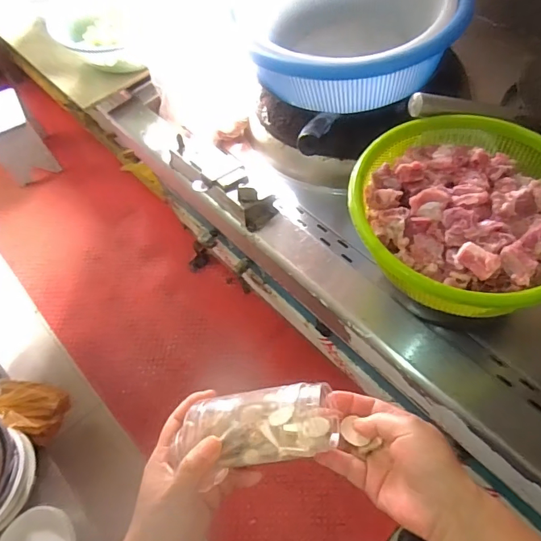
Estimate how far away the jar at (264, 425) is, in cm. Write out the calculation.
Edges: (171, 446), (338, 422)
True size ≈ 13.6 cm
Apparent size = √((338 − 171)² + (446 − 422)²) = 169 px
Focal length ≈ 460 px
Depth = focal length × true size / apparent size = 460 × 13.6 / 169 = 37.0 cm
